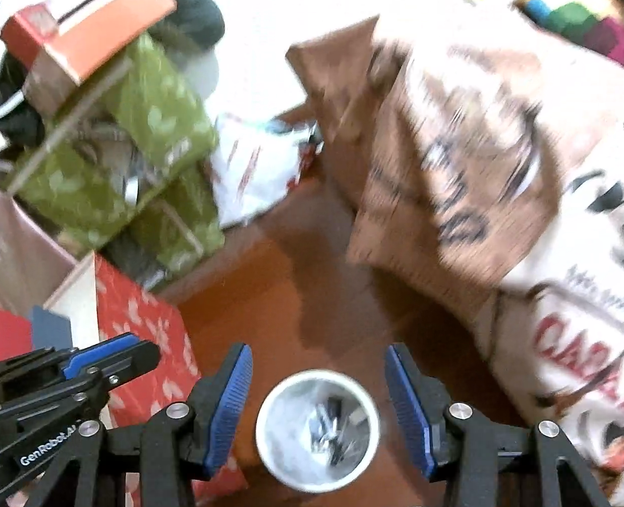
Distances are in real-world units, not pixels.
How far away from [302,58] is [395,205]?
0.944 ft

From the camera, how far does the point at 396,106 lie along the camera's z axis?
10.14 inches

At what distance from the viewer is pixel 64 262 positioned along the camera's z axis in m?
0.545

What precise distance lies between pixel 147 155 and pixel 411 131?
19.52 inches

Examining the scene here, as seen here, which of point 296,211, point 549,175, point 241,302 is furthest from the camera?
point 296,211

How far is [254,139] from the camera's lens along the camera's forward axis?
2.618ft

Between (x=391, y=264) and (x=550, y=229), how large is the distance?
20.0cm

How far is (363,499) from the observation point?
1.483 ft

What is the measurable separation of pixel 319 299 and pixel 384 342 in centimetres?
18.5

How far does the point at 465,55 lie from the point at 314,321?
0.593 meters

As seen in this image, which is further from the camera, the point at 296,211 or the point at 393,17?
the point at 296,211

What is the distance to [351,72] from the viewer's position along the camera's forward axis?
0.354 metres

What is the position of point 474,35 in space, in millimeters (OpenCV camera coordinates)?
(194, -270, 269)

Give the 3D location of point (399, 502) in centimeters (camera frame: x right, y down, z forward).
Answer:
(16.6, 46.6, 42.9)

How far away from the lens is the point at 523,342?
0.207m

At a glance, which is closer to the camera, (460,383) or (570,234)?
(570,234)

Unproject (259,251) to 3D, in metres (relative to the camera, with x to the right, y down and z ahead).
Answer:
(-0.144, -0.005, 0.848)

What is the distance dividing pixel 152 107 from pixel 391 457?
794 millimetres

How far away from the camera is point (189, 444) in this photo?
0.064 meters

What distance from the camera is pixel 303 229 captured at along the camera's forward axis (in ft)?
2.767

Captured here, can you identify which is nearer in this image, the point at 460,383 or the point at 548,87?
the point at 548,87

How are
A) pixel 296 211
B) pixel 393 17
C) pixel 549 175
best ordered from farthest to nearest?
pixel 296 211, pixel 393 17, pixel 549 175

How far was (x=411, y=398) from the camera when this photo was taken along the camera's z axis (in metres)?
0.080
